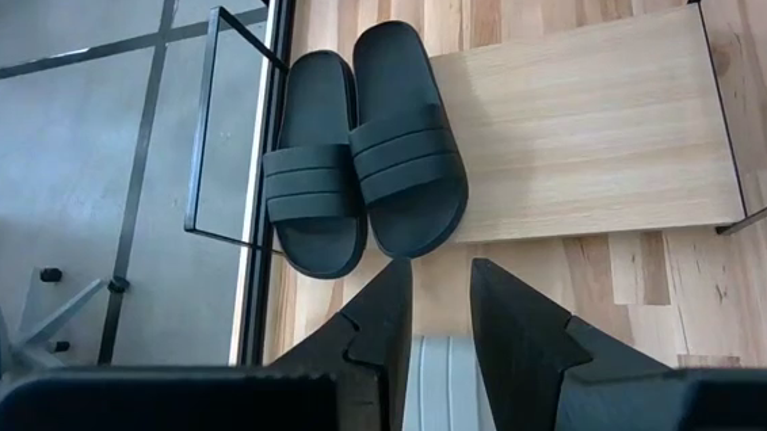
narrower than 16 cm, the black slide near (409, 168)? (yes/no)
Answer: yes
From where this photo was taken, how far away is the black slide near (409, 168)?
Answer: 0.382 m
